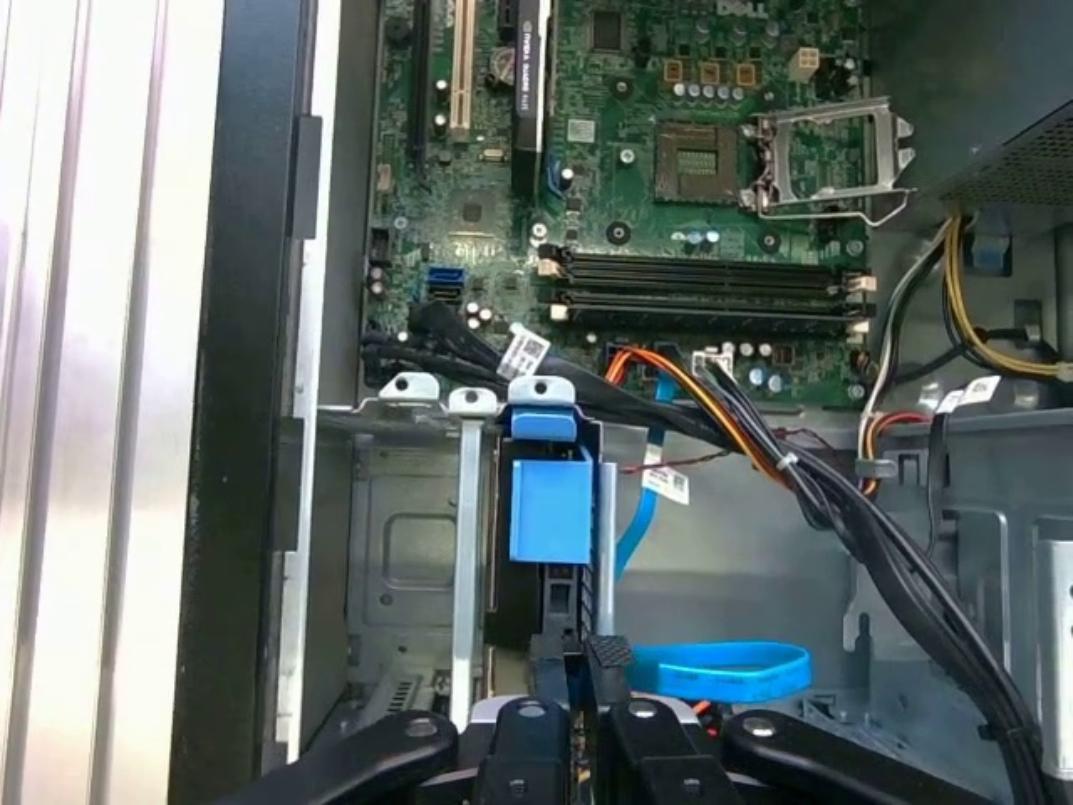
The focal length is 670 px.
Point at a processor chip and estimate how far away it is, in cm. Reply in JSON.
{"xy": [694, 155], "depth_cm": 32.8}
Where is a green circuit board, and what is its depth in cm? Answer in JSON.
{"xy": [649, 76], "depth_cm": 33.1}
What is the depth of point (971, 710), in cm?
25.3
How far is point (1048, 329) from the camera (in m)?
0.341
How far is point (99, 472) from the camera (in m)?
0.320
